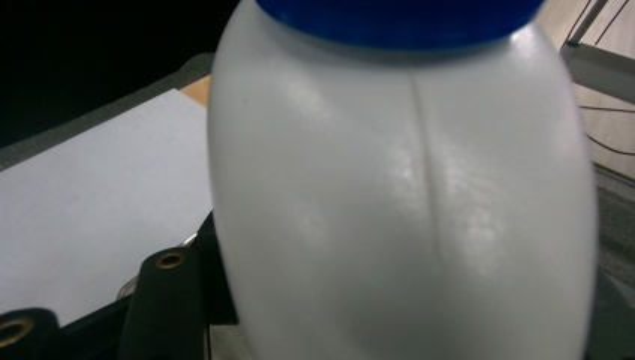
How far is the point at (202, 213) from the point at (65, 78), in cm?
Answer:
121.8
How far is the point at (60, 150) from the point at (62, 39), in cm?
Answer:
102.1
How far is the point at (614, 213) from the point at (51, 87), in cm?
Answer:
205.2
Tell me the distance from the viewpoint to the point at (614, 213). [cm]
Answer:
115.4
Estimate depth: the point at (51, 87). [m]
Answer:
1.145
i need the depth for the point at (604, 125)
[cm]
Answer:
148.7
